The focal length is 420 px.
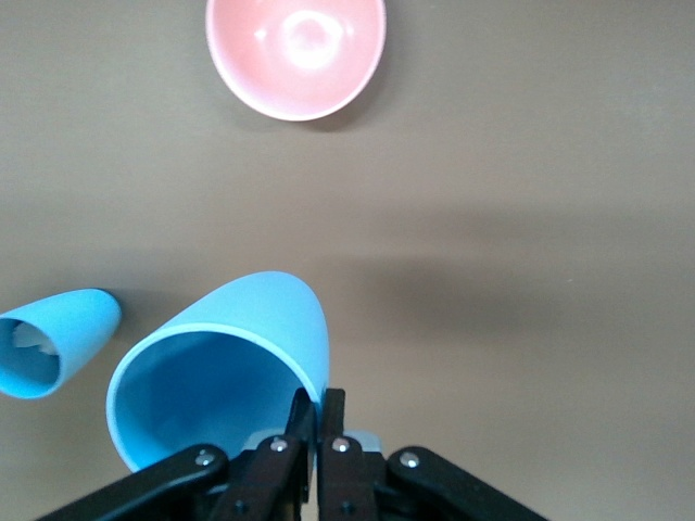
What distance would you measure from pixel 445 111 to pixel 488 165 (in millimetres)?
64

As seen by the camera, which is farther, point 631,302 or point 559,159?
point 631,302

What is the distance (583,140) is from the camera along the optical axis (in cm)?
37.9

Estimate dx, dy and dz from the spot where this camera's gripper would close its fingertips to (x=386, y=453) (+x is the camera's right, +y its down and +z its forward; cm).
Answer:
(5.2, 16.1, 31.9)

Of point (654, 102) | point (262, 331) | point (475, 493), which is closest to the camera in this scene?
point (475, 493)

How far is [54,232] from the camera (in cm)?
42.8

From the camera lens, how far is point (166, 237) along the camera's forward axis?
42.4 cm

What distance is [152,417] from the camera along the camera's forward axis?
16.7cm

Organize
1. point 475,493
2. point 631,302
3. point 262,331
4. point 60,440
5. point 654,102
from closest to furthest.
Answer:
point 475,493 → point 262,331 → point 654,102 → point 631,302 → point 60,440

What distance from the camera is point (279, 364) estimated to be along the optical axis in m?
0.231

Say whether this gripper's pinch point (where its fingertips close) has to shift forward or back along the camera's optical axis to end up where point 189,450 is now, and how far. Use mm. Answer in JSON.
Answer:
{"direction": "back", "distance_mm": 53}

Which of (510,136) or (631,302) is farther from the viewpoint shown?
(631,302)

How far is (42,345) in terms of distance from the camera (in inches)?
15.99

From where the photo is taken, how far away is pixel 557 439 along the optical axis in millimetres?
465

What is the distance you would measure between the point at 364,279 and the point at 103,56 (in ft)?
1.043

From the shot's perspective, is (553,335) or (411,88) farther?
(553,335)

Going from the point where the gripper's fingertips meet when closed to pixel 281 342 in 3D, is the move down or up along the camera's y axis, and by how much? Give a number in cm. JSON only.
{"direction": "up", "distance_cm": 3.2}

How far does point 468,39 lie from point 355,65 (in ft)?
0.349

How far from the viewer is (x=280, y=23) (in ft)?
1.157

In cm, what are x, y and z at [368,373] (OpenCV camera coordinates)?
(2.0, 12.1, 45.5)

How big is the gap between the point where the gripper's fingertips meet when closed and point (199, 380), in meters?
0.070

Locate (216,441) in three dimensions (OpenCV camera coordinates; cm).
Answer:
(-5.8, 7.8, 18.2)

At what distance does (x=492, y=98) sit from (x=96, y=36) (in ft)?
1.183

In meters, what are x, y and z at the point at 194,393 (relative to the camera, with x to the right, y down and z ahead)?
(-0.072, 0.061, 0.193)

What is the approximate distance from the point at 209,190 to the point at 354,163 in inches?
5.67

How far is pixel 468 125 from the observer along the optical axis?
1.249 feet

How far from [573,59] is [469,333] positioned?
0.889 ft
